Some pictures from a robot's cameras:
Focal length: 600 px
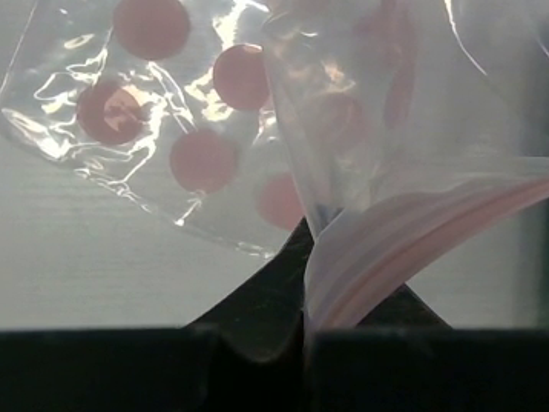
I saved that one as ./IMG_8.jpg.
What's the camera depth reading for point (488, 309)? Approximately 27.4cm
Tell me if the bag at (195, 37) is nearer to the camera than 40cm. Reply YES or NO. YES
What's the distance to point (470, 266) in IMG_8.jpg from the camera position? Approximately 26.6cm
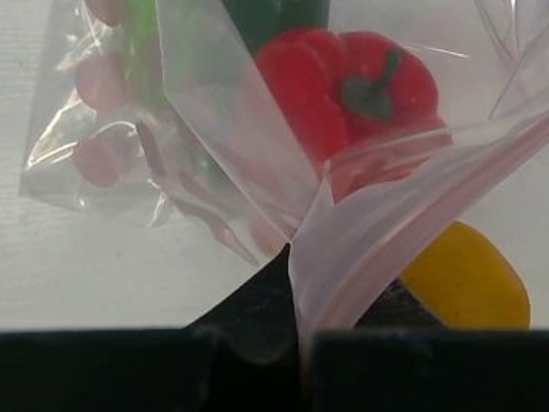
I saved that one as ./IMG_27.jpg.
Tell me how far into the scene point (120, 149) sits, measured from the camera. Approximately 31.5cm
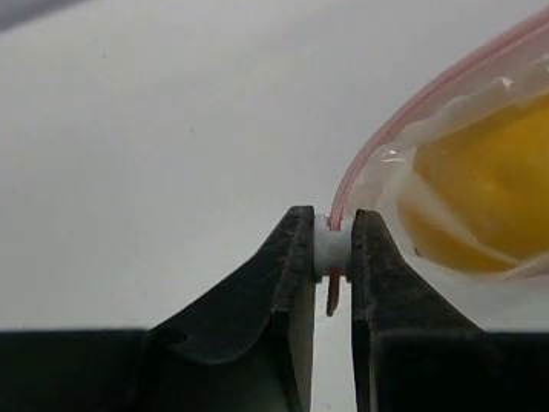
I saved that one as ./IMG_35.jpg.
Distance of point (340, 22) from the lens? Approximately 46.6cm
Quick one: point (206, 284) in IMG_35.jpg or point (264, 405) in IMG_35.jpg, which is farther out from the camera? Point (206, 284) in IMG_35.jpg
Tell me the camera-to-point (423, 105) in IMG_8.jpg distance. Approximately 24.0cm
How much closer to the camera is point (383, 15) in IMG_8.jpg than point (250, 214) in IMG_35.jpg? 23.6cm
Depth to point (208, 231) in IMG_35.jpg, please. Approximately 46.7cm
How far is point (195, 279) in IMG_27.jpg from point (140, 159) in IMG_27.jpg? Approximately 7.8cm
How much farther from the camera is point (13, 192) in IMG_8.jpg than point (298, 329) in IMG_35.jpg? 18.0cm
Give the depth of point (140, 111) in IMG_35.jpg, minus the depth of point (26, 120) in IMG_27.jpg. 18.2cm
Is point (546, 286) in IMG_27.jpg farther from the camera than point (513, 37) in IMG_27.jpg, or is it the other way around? Point (546, 286) in IMG_27.jpg
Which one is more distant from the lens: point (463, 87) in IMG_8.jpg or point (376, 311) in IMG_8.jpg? Point (463, 87) in IMG_8.jpg
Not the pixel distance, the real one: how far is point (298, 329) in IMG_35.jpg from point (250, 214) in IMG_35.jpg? Approximately 37.6cm
